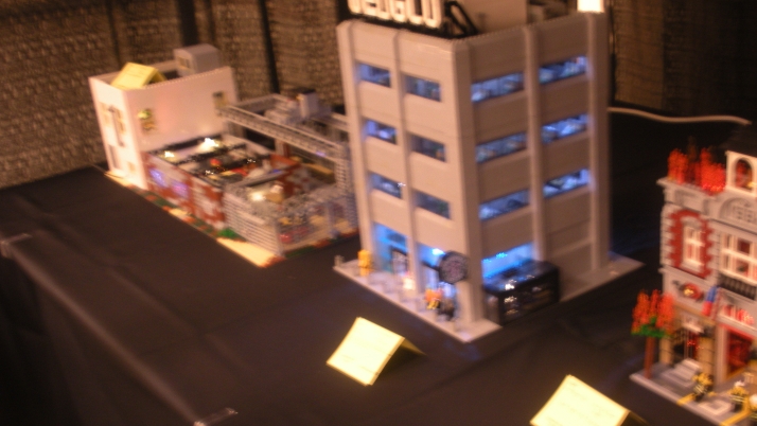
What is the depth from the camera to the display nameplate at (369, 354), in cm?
145.8
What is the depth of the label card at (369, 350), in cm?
145.8
